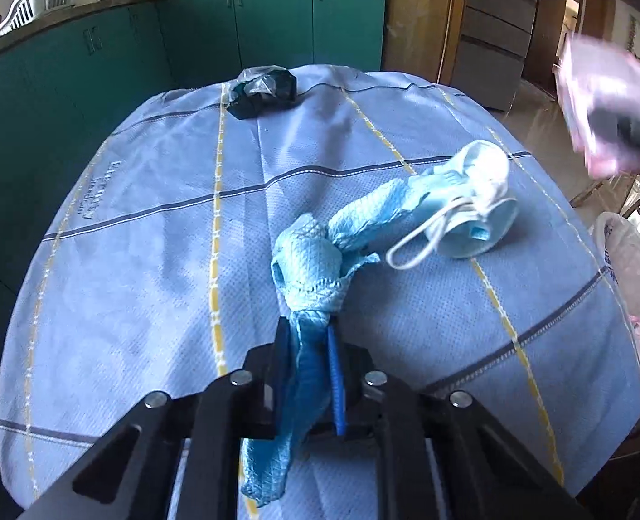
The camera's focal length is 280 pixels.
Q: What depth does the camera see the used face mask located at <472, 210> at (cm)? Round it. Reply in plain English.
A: About 13 cm from the camera.
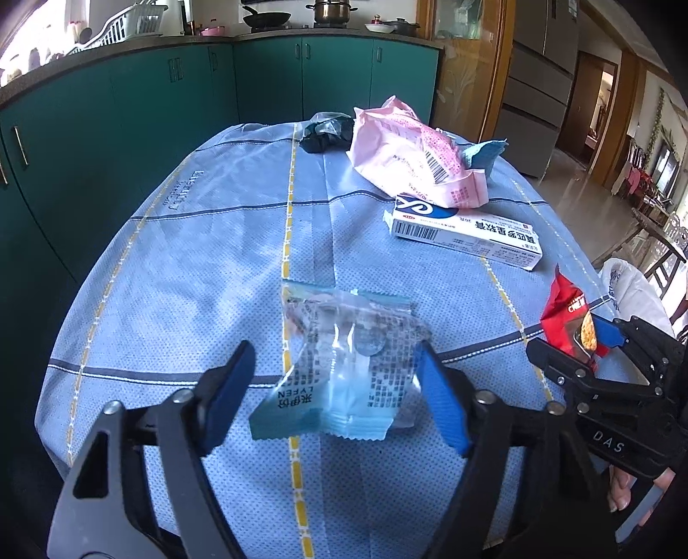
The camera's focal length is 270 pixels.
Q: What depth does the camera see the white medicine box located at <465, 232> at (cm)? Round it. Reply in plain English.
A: About 18 cm from the camera.
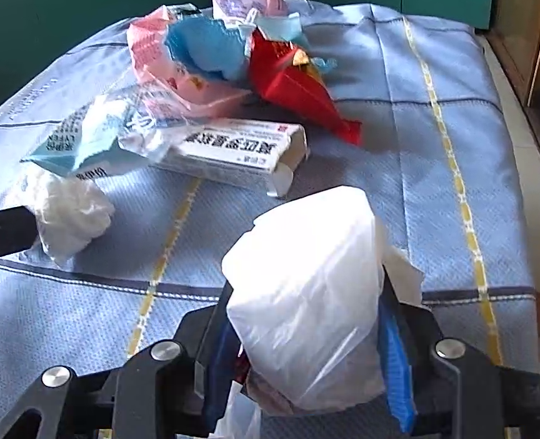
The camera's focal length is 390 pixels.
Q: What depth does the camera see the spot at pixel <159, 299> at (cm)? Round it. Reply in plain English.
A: About 18 cm from the camera.
